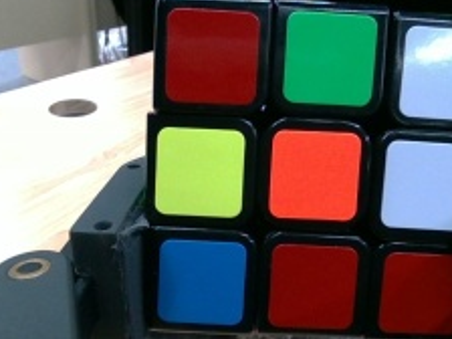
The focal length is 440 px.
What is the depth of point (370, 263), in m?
0.083
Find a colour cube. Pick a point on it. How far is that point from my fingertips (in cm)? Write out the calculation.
Where the fingertips would meet: pixel (289, 206), depth ~ 11.4 cm
Colour cube: pixel (319, 120), depth ~ 8.1 cm
Forward = object depth - fingertip depth = 8.1 - 11.4 = -3.3 cm
Right of the fingertips ~ 0.3 cm
Down from the fingertips ~ -1.8 cm
Total distance = sqrt(forward**2 + right**2 + down**2) = sqrt((-3.3)**2 + 0.3**2 + (-1.8)**2) = 3.8 cm
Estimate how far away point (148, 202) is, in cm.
8.4
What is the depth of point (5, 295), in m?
0.064
